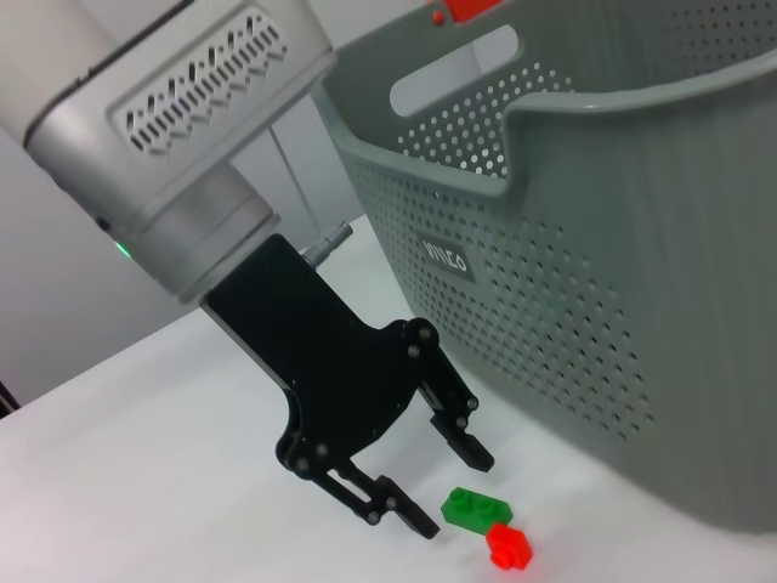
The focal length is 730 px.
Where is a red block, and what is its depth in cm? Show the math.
Location: (510, 548)
Edge pixels: (489, 546), (531, 546)
Size in the image = 531 - 489 = 42 px
Physical size ≈ 1.8 cm
Depth = focal length · physical size / size in the image = 730 · 1.8 / 42 = 31.3 cm
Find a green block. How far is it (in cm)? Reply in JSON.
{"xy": [476, 503], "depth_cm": 35.6}
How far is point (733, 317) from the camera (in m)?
0.234
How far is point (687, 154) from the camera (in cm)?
20.5
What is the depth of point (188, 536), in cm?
43.7
